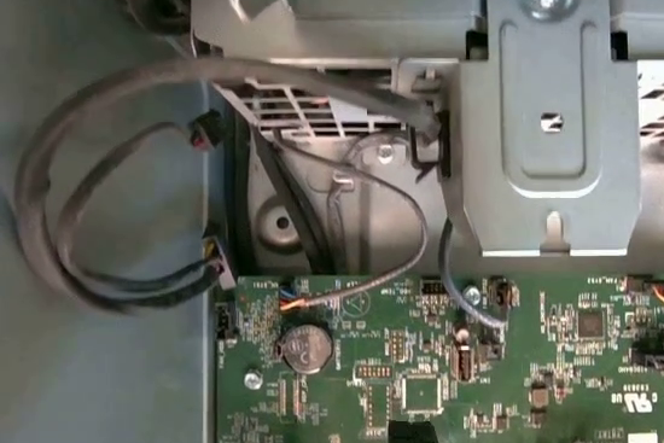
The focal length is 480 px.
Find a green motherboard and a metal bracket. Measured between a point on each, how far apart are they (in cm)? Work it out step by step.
Green motherboard: at (612, 388), depth ≈ 20.7 cm
Metal bracket: at (546, 111), depth ≈ 12.7 cm
Offset across the image ≈ 11.3 cm
Depth offset = 20.7 - 12.7 = 8.0 cm
Straight-line distance = √(offset across the image² + depth offset²) = √(11.3² + 8.0²) = 13.8 cm
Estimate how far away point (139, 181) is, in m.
0.15
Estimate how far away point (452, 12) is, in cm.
12.9
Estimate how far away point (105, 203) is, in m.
0.13
